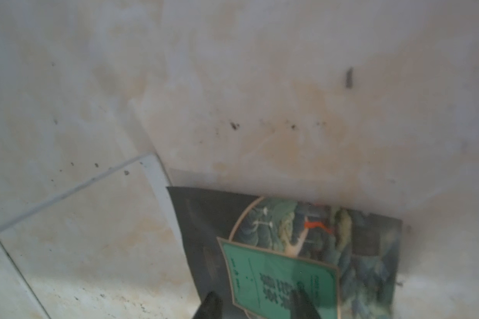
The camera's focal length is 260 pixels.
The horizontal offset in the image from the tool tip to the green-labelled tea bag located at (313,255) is 2 cm to the right.
